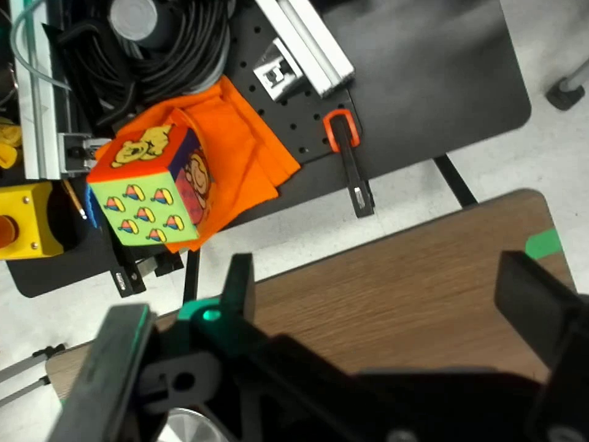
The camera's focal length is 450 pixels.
* **camera range to pixel column 185, row 151 (mm):** 386
* **est. distance the yellow stop-button box located at column 18, row 221 to pixel column 5, row 41 (mm):** 195
* **the picture cube located at column 149, row 183/the yellow stop-button box located at column 18, row 221 farther from lens:** yellow stop-button box
* **nearer item, pixel column 342, row 91 vs pixel column 550, row 75:** pixel column 342, row 91
* **depth at pixel column 294, row 113 (mm):** 441
* **the picture cube located at column 149, row 183 to pixel column 185, row 151 dist (mm):** 46
* **lens-to-pixel column 359, row 193 distance (mm):** 413
